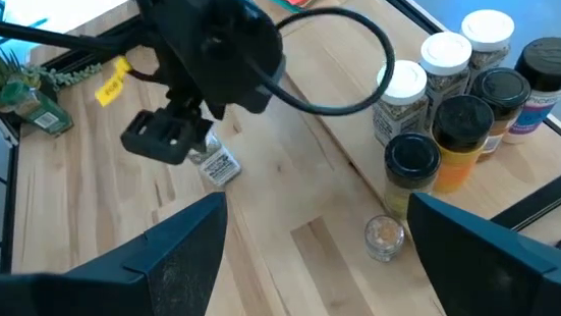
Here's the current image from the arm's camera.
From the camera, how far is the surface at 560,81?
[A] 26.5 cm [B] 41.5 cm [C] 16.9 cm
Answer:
A
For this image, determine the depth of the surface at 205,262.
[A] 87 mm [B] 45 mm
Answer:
A
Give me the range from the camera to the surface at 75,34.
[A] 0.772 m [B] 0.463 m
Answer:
A
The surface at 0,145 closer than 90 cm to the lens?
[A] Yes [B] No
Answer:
A
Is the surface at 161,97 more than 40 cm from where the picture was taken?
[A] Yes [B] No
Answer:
A
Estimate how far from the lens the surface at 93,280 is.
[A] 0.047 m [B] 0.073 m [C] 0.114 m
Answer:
A
